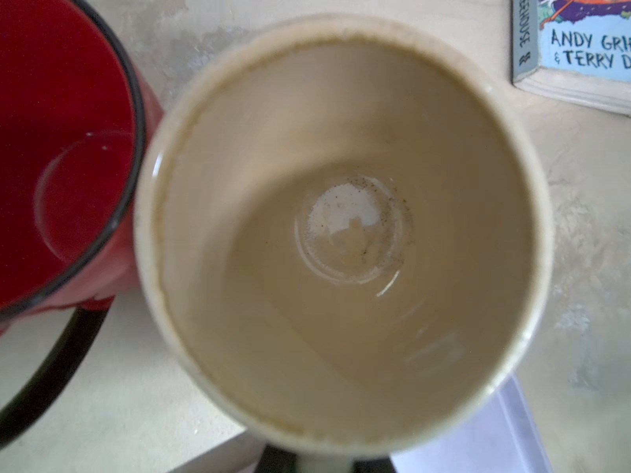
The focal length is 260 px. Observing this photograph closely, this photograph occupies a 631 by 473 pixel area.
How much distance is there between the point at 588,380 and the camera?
0.185 m

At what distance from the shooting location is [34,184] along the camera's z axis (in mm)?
134

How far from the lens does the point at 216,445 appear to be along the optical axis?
14.4cm

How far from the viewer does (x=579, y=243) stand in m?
0.193

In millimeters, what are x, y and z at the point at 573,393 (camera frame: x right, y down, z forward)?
(180, 102, 182)

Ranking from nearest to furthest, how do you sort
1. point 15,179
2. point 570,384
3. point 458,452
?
point 15,179
point 458,452
point 570,384

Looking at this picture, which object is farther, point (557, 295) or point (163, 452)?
point (557, 295)

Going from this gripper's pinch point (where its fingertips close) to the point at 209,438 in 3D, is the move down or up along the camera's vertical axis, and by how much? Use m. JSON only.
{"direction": "down", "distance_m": 0.051}

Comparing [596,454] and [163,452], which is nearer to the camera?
[163,452]

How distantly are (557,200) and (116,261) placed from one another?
0.268 meters

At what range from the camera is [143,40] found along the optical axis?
15.5cm

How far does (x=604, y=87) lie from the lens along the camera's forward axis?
185mm

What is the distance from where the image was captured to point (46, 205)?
13.7 centimetres

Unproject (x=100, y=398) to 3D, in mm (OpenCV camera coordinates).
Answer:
(-107, 75, 138)

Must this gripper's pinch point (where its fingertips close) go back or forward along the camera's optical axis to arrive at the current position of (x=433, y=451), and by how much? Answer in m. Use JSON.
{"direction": "forward", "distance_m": 0.064}

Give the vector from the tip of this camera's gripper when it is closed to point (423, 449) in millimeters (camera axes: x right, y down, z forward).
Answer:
(62, 70, 63)

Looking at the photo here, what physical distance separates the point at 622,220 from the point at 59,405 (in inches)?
15.16

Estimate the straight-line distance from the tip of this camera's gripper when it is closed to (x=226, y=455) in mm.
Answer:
91

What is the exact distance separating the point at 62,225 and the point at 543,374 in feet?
0.991

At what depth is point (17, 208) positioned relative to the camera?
5.05 inches

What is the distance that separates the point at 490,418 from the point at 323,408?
163mm

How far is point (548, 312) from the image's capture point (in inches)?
7.25

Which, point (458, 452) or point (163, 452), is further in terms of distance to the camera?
point (458, 452)

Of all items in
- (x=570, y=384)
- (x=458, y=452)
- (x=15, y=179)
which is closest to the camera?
(x=15, y=179)

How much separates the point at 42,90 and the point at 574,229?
32.0 centimetres

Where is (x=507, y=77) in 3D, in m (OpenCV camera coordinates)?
(0.148, -0.115, 0.195)

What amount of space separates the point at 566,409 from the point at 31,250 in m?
0.327
